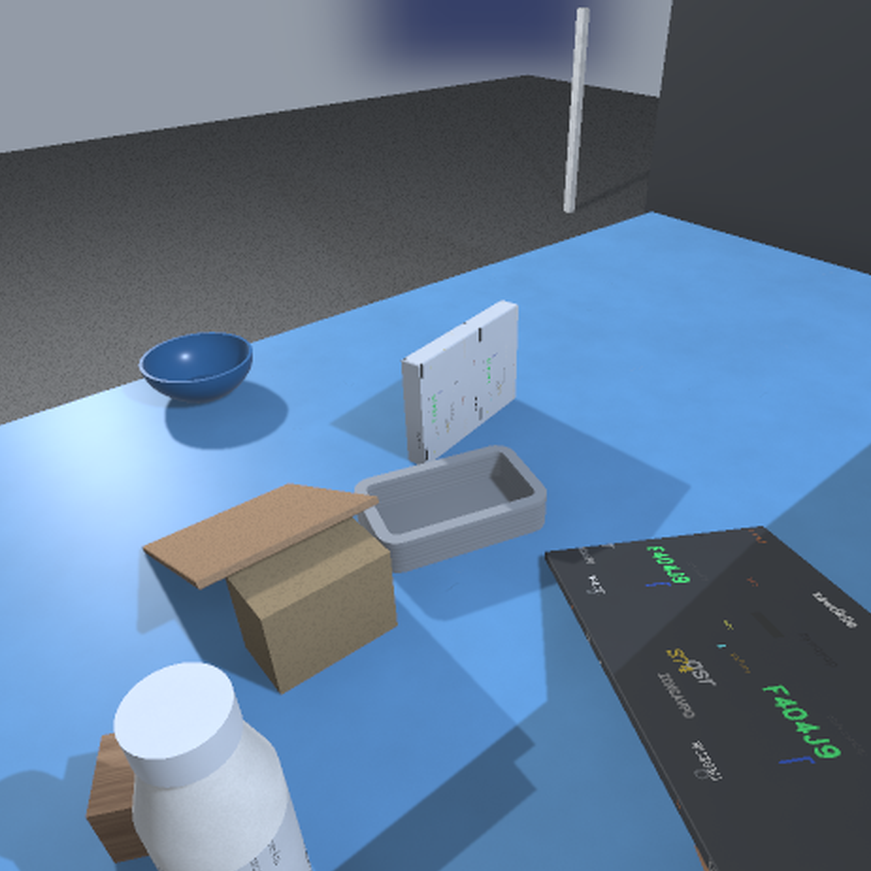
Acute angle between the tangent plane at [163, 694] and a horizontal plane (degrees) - 0 deg
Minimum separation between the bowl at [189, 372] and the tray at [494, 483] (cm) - 16.6 cm
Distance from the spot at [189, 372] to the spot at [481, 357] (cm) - 25.0 cm
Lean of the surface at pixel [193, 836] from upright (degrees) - 18 deg
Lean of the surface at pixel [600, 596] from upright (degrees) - 75 deg
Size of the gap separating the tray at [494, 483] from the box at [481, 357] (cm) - 2.4 cm
